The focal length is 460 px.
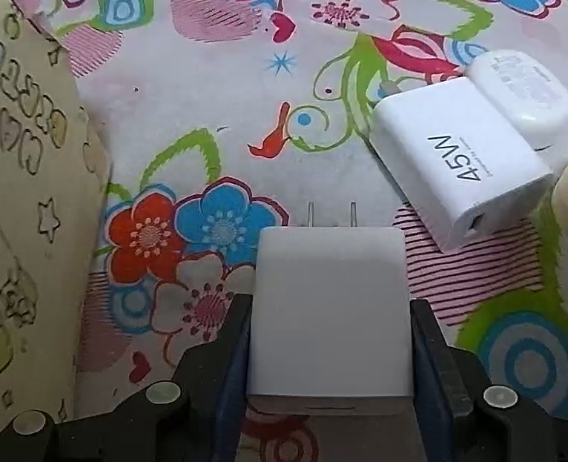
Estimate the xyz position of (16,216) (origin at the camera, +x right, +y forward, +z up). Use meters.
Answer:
(-0.071, 0.105, 0.002)

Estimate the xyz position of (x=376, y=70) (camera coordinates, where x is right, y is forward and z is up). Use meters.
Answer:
(0.044, 0.206, 0.077)

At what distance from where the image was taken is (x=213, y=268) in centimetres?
15.6

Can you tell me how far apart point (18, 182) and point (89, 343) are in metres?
0.062

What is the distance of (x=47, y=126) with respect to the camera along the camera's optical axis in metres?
0.124

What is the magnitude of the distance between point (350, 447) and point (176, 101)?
16.2cm

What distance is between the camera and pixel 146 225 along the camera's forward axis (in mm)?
167

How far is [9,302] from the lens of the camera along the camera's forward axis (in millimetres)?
98

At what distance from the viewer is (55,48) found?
0.414 ft

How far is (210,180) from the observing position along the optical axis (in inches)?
6.95

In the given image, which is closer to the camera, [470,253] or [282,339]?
[282,339]

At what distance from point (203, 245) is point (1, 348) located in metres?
0.083

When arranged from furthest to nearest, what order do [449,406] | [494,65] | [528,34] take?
[528,34]
[494,65]
[449,406]

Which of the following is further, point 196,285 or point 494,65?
point 494,65

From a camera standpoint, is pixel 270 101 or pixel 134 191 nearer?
pixel 134 191

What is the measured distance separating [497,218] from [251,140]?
0.102 m

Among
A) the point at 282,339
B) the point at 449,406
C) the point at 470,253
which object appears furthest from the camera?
the point at 470,253

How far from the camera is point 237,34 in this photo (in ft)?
0.750

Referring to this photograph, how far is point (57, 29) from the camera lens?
25.2cm

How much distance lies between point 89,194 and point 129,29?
0.137 m

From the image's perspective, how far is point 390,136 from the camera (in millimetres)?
157

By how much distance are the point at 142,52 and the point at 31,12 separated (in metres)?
0.122

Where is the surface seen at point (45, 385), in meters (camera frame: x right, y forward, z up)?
(-0.066, 0.109, -0.044)
